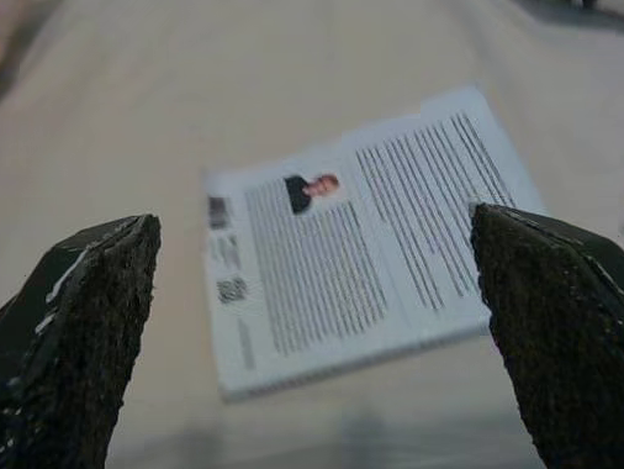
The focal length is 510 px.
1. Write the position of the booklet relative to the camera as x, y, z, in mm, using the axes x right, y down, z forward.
42, 47, 287
